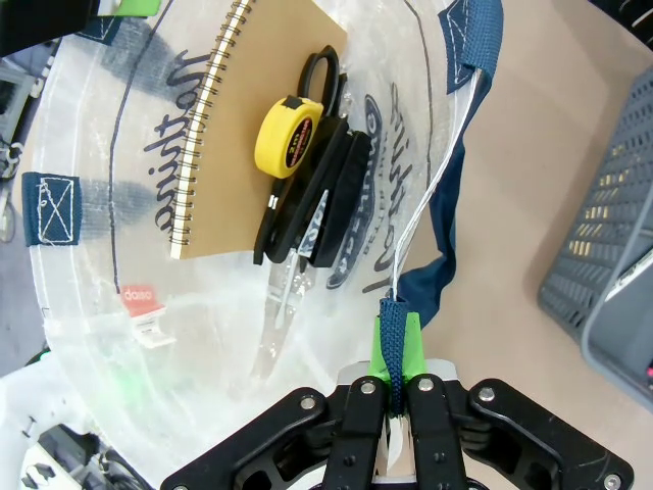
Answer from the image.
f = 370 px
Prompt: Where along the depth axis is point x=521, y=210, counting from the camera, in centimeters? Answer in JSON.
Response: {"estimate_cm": 31.7}

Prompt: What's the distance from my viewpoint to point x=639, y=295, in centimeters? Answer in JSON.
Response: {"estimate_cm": 28.3}

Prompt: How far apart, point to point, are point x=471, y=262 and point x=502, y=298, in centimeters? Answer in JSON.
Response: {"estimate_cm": 4.6}

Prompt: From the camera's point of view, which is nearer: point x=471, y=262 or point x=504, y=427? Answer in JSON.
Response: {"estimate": "point x=504, y=427"}

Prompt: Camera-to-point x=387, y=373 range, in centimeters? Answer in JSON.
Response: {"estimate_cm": 11.7}

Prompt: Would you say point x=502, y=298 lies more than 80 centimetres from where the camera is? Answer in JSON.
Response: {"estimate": false}

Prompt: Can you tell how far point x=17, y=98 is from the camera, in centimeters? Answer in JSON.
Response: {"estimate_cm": 112.3}

